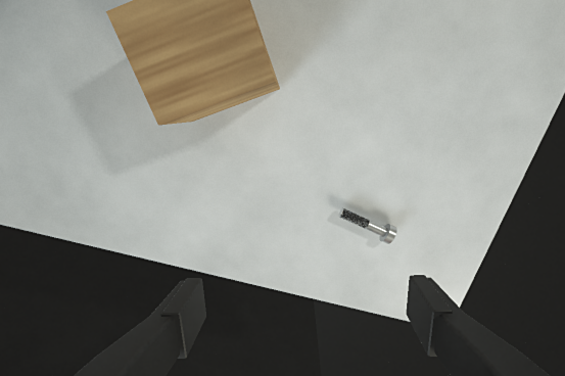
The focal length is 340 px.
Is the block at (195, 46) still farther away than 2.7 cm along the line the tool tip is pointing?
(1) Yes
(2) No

1

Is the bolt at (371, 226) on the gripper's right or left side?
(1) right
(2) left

1

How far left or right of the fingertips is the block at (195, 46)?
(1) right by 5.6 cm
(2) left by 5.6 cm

2

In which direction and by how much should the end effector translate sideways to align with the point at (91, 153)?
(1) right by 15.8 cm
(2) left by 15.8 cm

2

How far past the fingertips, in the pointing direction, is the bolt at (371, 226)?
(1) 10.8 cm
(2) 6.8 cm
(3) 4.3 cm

1

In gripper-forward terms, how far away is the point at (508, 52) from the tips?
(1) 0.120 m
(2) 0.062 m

1

